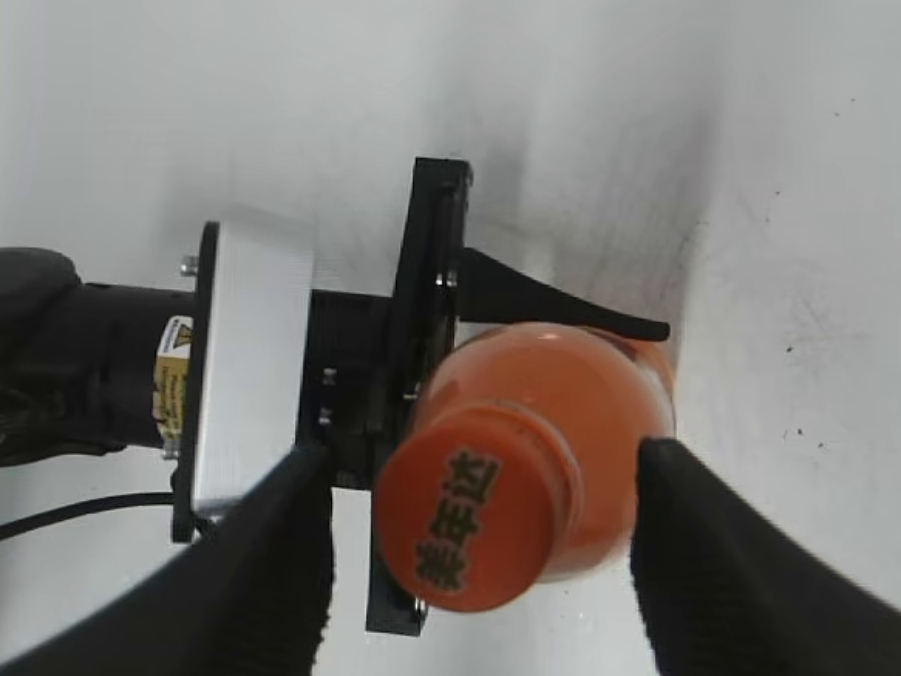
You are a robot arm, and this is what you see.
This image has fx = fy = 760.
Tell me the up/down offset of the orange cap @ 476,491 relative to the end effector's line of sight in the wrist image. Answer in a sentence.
In the gripper frame, the vertical correction needed to align with the orange cap @ 476,491 is 0.5 cm up.
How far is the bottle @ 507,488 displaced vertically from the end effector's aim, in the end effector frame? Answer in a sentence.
Looking through the wrist camera, the vertical separation between the gripper's forward line and the bottle @ 507,488 is 0.6 cm up.
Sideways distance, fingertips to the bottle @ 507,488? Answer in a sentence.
The side-to-side move that centers the gripper on the bottle @ 507,488 is 0.3 cm to the right.
